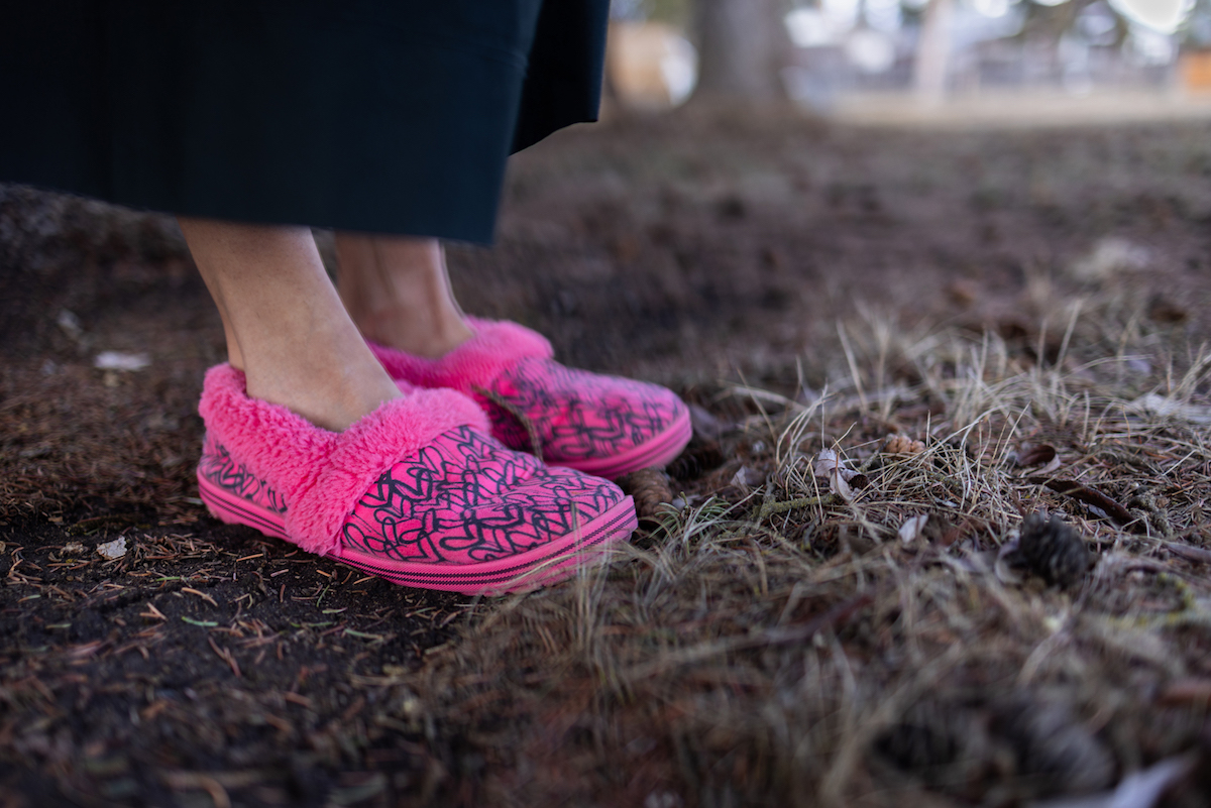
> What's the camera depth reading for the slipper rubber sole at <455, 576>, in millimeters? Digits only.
515
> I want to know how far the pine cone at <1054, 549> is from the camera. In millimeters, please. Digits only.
441
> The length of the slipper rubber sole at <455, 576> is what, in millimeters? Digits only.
235
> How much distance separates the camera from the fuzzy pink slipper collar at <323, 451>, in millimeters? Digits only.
537
